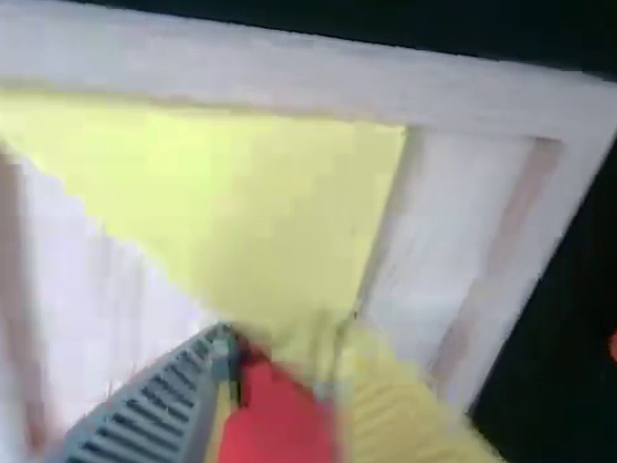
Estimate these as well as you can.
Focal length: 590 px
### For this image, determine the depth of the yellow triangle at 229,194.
about 12.0 cm

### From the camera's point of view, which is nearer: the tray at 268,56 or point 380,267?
the tray at 268,56

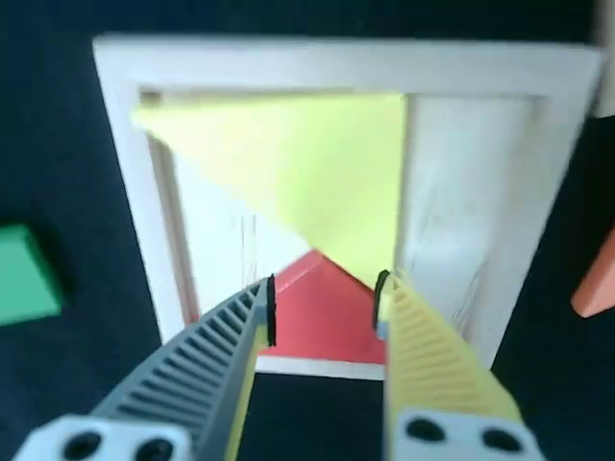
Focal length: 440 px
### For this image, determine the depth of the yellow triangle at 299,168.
about 12.8 cm

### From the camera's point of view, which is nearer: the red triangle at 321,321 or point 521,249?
point 521,249

